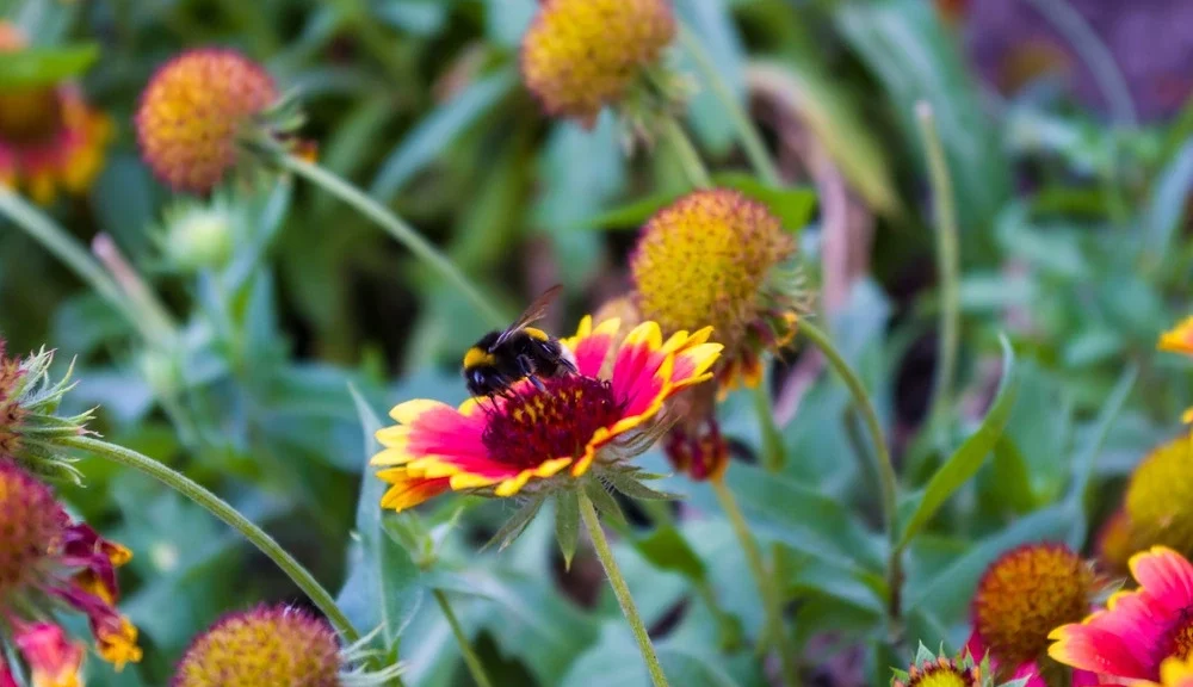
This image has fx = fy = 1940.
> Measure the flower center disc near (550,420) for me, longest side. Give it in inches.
Roughly 0.8 inches at its longest.
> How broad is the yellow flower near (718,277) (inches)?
The yellow flower near (718,277): about 1.1 inches.
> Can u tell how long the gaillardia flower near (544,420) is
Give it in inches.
It's about 2.2 inches long.
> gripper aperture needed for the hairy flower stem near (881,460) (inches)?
Best guess: 0.1 inches.
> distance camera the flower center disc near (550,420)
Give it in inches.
I'd estimate 12.1 inches.
